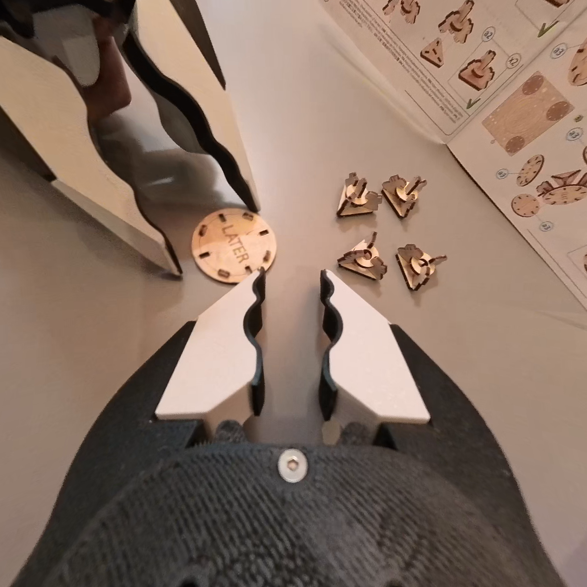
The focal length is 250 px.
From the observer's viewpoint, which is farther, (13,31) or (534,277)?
(534,277)

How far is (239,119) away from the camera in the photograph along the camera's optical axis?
0.634ft

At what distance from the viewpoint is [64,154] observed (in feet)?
0.32

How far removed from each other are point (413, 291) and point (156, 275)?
0.550 ft

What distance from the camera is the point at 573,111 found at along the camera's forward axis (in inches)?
6.52

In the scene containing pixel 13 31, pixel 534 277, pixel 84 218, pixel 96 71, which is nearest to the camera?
pixel 13 31

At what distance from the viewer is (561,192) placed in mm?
182

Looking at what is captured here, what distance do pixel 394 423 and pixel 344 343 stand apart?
0.03 metres

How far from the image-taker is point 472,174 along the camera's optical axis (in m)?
0.21

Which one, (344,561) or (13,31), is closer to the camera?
(344,561)

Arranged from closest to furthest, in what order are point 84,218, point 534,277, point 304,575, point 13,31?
point 304,575 < point 13,31 < point 84,218 < point 534,277

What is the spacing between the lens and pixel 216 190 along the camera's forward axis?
0.17m

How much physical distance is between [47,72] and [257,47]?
200 millimetres

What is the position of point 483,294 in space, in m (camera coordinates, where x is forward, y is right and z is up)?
(0.182, 0.140, -0.001)

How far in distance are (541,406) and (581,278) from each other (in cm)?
10.7

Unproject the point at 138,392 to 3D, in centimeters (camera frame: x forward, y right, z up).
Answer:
(6.8, -4.2, -2.7)

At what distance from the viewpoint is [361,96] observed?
0.23m

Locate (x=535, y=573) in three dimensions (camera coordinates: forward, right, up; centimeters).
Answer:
(4.0, 3.9, -4.5)

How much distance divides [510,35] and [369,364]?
255mm

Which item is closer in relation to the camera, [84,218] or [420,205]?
[84,218]

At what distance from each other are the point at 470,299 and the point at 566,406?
91mm

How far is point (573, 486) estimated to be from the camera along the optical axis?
0.15 meters

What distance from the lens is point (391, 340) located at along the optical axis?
8.6 centimetres
